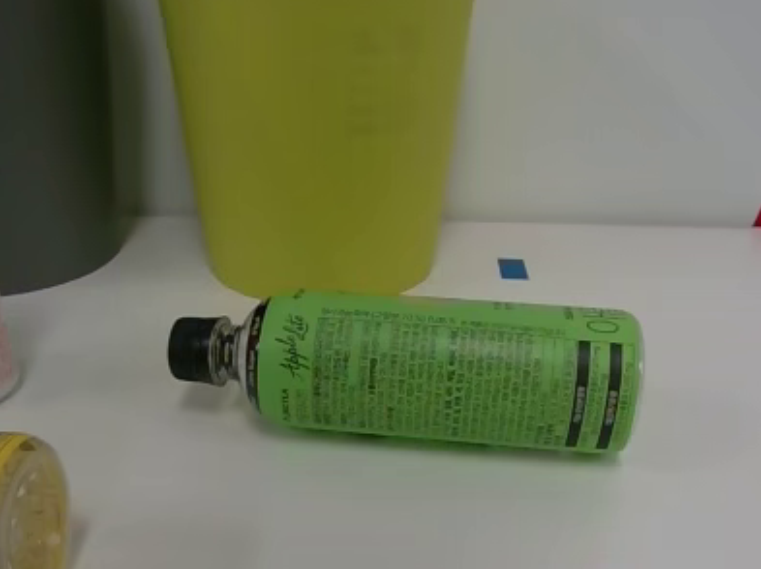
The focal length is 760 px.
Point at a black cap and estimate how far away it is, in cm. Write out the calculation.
Pixel: (188, 353)
Opposite edges: (197, 318), (197, 382)
Size in pixels = 382 - 318 = 64 px
True size: about 2.9 cm
Distance from the camera = focal length * true size / size in pixels = 760 * 2.9 / 64 = 34.4 cm
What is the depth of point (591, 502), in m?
0.32
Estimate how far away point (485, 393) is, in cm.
31.3
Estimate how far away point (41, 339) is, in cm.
43.1
